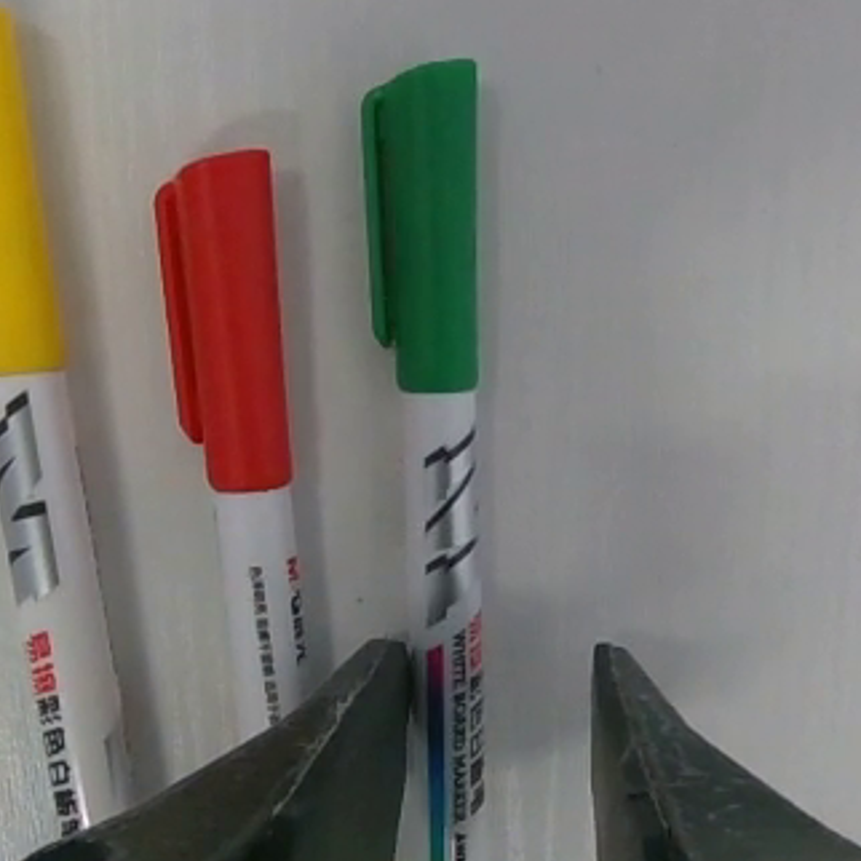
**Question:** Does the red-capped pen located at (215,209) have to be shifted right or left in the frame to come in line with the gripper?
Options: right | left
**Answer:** right

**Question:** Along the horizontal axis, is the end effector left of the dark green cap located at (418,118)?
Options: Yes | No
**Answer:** No

